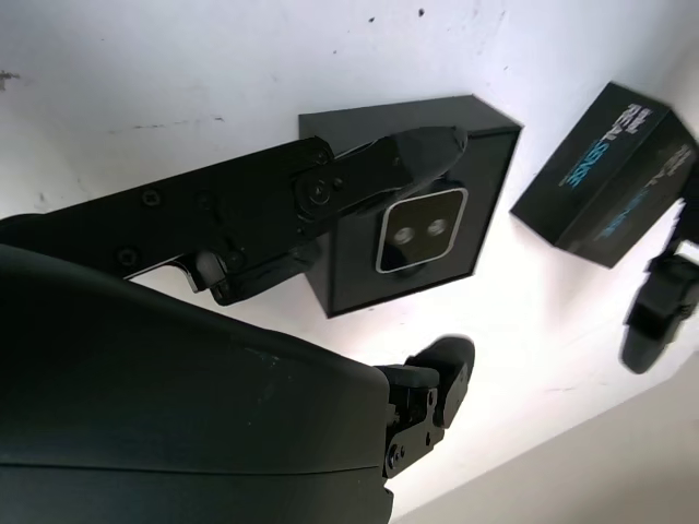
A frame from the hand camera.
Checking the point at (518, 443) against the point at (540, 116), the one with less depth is the point at (540, 116).
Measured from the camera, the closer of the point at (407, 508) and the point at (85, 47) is the point at (85, 47).
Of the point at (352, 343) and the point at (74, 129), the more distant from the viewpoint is the point at (352, 343).
